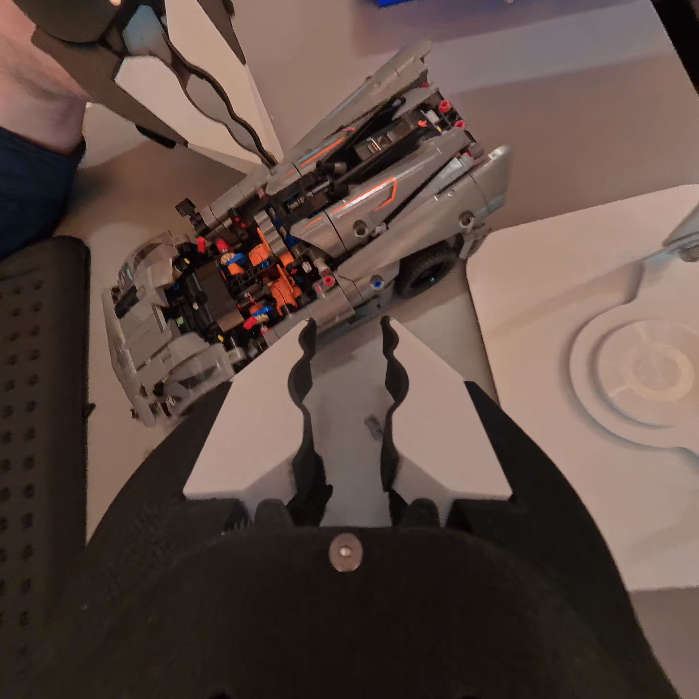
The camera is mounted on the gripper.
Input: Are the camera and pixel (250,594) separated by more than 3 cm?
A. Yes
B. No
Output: A. Yes
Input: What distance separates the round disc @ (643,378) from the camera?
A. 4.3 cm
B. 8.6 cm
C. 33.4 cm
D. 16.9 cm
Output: D. 16.9 cm
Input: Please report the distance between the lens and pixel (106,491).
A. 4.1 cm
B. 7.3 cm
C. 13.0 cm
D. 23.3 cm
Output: D. 23.3 cm
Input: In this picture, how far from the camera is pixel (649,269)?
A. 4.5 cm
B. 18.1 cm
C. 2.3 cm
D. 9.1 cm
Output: B. 18.1 cm
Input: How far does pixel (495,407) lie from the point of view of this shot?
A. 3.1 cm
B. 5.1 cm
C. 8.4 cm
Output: C. 8.4 cm
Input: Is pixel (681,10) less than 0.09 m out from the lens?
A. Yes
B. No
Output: B. No
